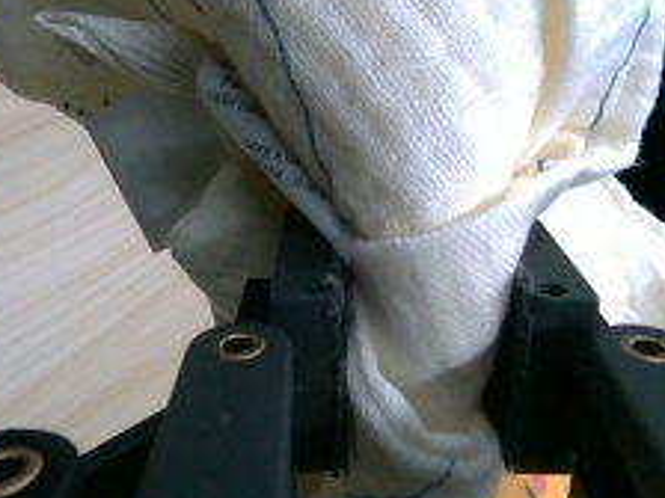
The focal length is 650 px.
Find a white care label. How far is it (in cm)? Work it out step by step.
Location: (227, 99)
Edge pixels: (202, 64), (342, 255)
Size in pixels = sqrt((342 - 202)**2 + (255 - 64)**2) = 237 px
Actual size ~ 3.1 cm
Depth = focal length * actual size / size in pixels = 650 * 3.1 / 237 = 8.5 cm
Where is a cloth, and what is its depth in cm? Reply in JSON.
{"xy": [372, 16], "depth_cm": 7.4}
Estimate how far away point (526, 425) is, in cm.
8.1
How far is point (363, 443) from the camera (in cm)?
8.4
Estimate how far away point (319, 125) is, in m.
0.078
